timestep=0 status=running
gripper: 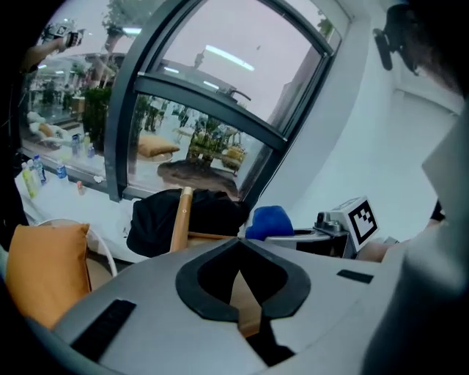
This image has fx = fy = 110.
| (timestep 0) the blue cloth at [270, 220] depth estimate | 7.3 in. |
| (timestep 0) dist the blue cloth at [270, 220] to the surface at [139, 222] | 19.4 in. |
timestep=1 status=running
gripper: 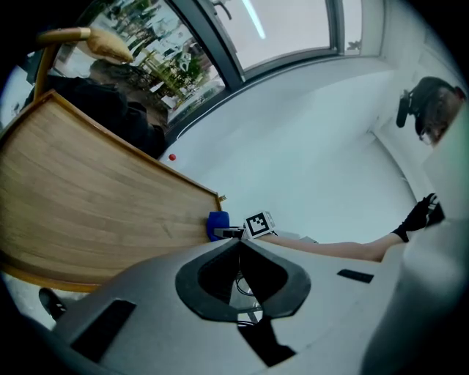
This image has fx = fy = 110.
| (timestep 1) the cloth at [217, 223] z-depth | 14.1 in. |
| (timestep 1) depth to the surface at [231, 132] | 15.6 in. |
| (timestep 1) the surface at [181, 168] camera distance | 18.1 in. |
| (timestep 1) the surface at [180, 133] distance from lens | 21.4 in. |
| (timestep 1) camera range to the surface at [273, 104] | 14.2 in. |
